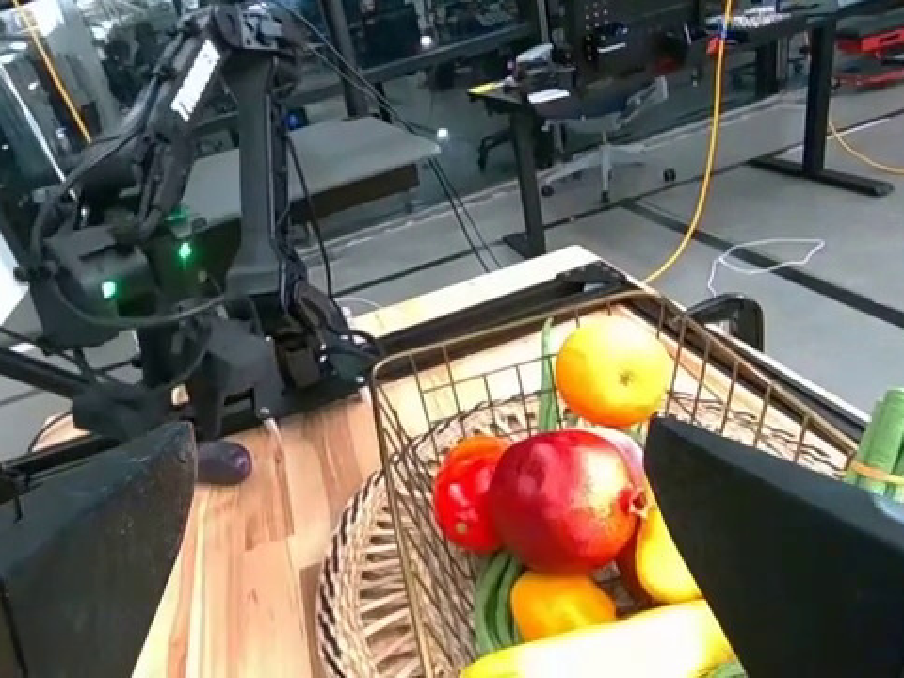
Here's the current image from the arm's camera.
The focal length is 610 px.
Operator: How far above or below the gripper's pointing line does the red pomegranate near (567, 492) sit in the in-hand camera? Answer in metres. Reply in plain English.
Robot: 0.132 m down in the wrist view.
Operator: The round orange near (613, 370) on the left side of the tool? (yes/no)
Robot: no
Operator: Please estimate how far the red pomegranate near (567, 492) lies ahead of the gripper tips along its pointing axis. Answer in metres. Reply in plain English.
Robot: Around 0.175 m forward.
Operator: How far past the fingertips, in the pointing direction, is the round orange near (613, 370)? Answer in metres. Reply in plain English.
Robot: Still 0.274 m.
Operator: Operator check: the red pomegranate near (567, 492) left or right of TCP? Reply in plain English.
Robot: Hmm, right.
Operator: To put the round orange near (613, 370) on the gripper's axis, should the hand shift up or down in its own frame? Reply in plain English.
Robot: It's down.
